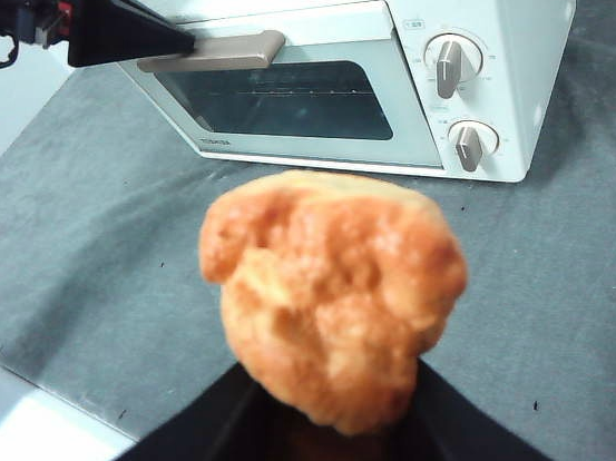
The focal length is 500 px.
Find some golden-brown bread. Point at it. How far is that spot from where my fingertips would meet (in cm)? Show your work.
Where the fingertips would meet: at (331, 350), depth ≈ 12.3 cm
Golden-brown bread: at (335, 300), depth ≈ 8.4 cm
Forward = object depth - fingertip depth = 8.4 - 12.3 = -3.9 cm
Right of the fingertips ≈ 0.0 cm
Down from the fingertips ≈ -1.8 cm
Distance = sqrt(forward^2 + right^2 + down^2) = sqrt((-3.9)^2 + 0.0^2 + (-1.8)^2) = 4.3 cm
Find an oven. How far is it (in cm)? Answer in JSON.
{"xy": [519, 65], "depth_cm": 32.6}
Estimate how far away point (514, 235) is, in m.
0.40
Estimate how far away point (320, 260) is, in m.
0.08
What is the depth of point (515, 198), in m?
0.42
